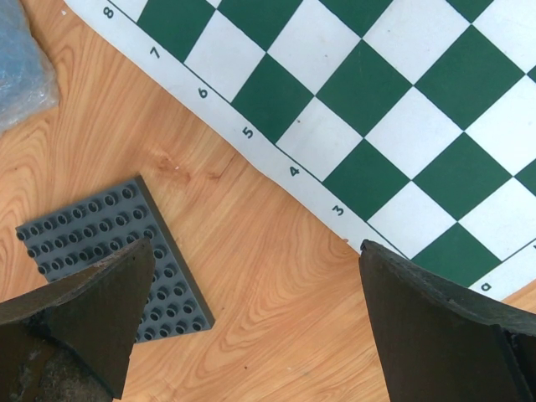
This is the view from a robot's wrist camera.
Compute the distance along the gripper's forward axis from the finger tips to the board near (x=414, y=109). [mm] about 83 millimetres
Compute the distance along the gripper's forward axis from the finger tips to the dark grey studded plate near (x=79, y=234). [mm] about 74 millimetres
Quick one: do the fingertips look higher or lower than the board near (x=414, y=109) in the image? lower
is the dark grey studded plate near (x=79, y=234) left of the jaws yes
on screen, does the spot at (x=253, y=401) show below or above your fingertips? below
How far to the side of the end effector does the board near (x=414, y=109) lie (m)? right: 0.085 metres
